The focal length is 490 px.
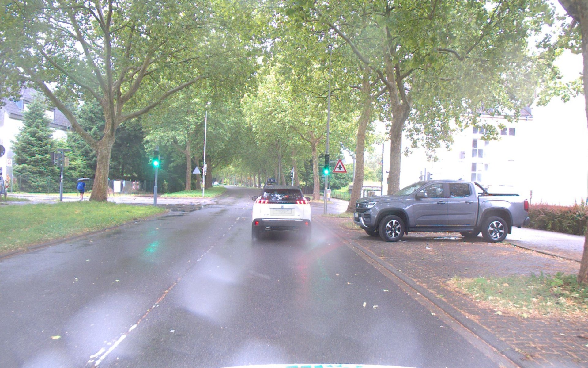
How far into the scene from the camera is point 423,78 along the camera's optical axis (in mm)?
17821

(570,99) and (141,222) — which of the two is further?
(570,99)

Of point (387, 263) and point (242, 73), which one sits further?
point (242, 73)

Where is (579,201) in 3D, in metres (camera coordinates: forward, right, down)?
(27.43, 15.57, 1.06)

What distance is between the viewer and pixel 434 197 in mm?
14884

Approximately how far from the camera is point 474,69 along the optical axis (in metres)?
12.5

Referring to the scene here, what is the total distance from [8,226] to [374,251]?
975 centimetres

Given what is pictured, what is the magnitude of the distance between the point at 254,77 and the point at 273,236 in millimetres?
19633

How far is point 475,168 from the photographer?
58.9m

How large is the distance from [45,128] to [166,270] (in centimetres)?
4549

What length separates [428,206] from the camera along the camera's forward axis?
14.8m

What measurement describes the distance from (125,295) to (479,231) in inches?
510

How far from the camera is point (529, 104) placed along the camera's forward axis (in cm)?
2011

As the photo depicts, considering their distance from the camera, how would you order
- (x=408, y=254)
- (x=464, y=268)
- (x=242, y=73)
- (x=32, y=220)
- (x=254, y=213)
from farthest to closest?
(x=242, y=73), (x=32, y=220), (x=254, y=213), (x=408, y=254), (x=464, y=268)

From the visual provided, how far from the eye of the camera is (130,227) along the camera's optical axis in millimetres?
18708

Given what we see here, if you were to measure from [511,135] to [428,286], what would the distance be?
52.9 metres

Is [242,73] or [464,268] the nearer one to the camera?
[464,268]

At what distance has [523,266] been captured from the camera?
33.5ft

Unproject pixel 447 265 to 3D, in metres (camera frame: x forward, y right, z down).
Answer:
(10.02, 3.02, 1.63)

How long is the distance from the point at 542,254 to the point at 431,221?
3407 millimetres

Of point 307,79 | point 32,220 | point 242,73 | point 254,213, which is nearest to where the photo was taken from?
point 254,213

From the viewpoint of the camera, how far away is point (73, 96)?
109ft

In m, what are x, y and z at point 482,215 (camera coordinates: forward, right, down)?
(14.94, 5.56, 1.00)
